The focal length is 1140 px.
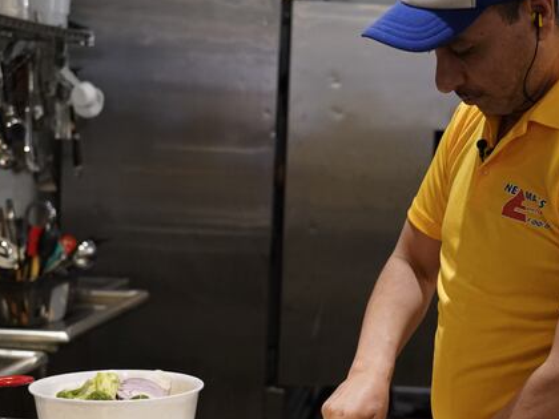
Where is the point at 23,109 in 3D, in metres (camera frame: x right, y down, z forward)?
(-0.71, -0.28, 3.21)

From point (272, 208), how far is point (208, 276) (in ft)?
1.00

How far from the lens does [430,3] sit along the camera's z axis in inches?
53.6

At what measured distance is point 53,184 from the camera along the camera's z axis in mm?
3817

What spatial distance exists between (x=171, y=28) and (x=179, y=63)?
0.11m

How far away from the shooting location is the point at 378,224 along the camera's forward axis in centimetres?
379

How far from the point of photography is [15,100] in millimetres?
3201

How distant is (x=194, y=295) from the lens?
377cm

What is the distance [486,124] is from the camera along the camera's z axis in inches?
59.1

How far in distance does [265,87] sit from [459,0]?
2.39 m

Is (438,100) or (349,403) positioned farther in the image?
(438,100)

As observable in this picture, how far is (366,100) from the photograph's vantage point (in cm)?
379

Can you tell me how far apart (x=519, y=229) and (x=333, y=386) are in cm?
282

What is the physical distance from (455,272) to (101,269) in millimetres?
2445

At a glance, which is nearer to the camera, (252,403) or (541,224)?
(541,224)

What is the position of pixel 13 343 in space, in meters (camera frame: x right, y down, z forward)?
(-0.60, 0.31, 2.62)

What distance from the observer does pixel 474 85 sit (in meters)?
1.40

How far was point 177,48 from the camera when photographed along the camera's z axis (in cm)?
372

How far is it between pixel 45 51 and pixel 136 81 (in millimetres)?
382

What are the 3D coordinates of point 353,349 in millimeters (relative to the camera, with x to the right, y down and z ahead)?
(248, 469, 3813)

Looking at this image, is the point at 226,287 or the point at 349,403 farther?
the point at 226,287
